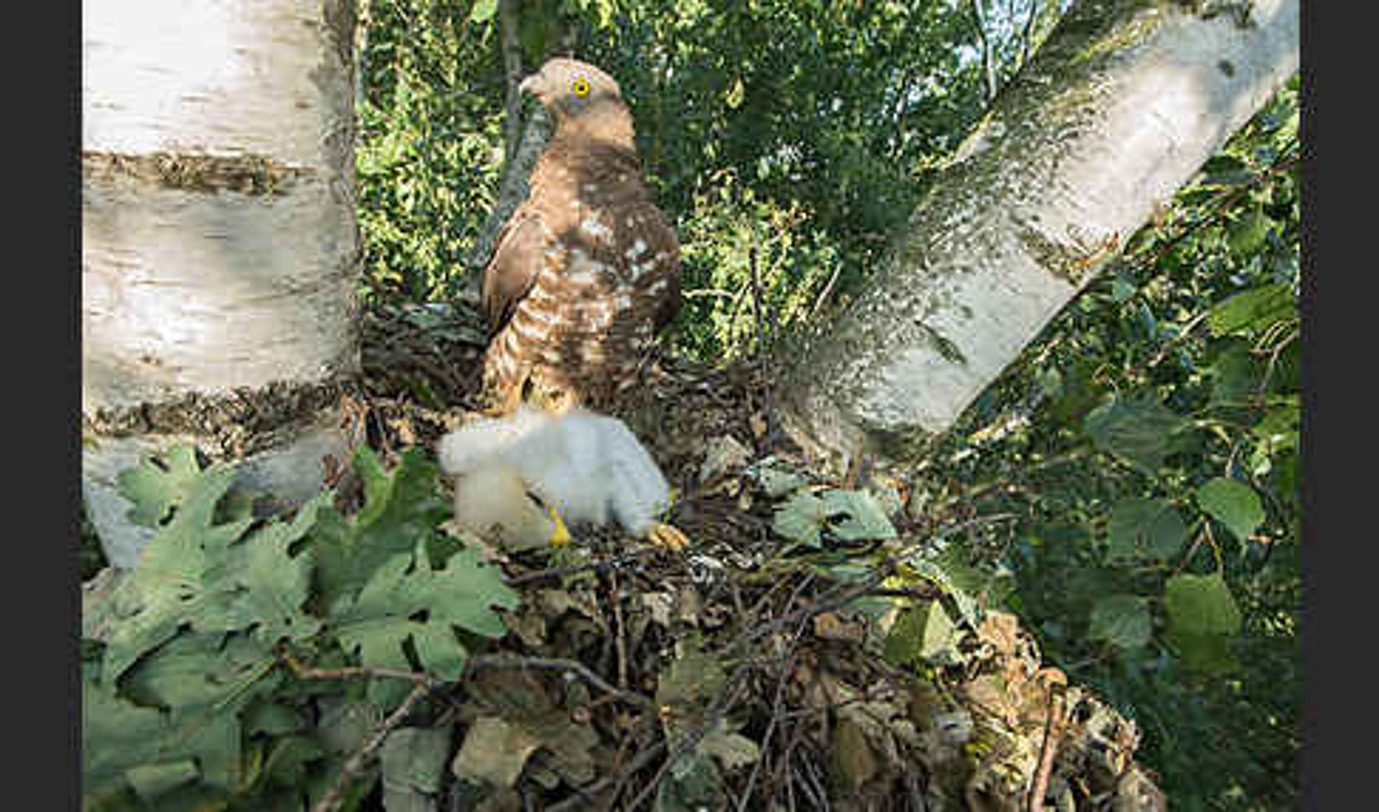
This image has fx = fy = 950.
How wide does the adult hawk at (x=580, y=254) measure, in millimetres? Just the number.
223
Determine whether the white downy chick at (x=557, y=472) is narrower than 250 millimeters.
Yes.
Check the length of the white downy chick at (x=557, y=472). Answer in millimetres. Just the number.
211
